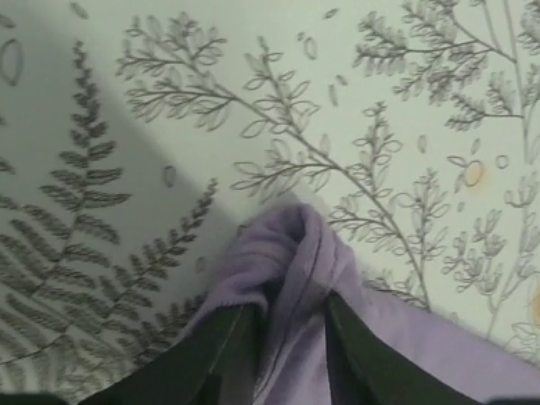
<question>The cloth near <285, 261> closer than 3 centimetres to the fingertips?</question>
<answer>yes</answer>
